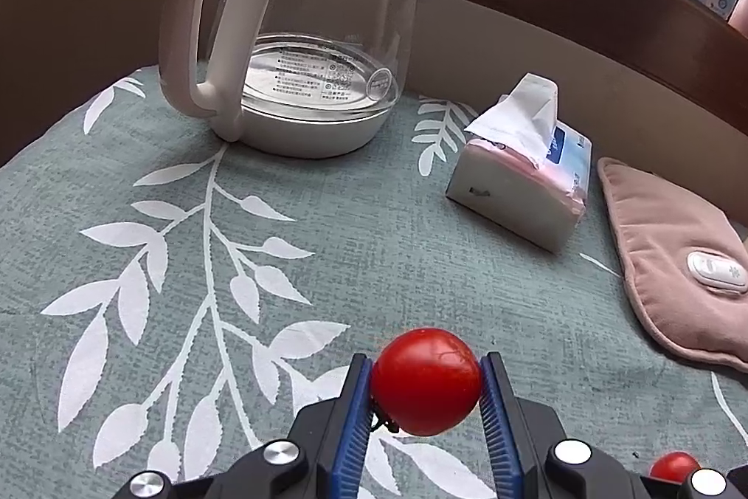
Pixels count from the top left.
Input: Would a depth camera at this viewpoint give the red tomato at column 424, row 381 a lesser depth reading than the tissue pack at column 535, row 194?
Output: yes
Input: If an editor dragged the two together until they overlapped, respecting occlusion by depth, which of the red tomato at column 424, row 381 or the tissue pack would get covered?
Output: the tissue pack
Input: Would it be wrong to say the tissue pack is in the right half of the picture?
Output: no
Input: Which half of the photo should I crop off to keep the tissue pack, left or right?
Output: left
